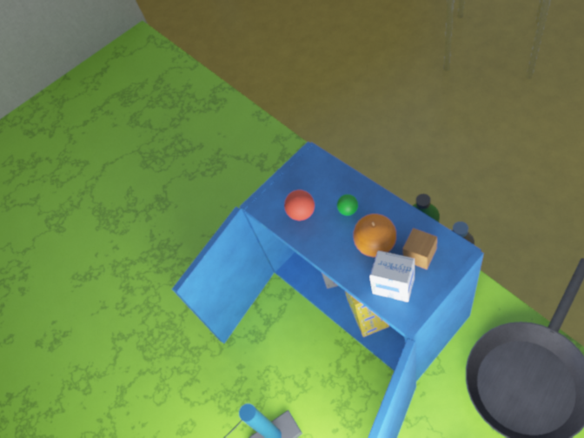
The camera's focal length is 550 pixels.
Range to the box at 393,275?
About 87.3 cm
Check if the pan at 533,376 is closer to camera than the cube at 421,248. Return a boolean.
False
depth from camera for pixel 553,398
About 106.4 cm
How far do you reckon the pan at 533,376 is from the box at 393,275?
About 45.2 cm
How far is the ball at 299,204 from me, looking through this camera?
About 100.3 cm
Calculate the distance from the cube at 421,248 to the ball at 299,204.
About 23.3 cm
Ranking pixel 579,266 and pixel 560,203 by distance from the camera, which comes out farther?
Pixel 560,203
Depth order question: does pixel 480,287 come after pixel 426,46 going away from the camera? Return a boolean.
False
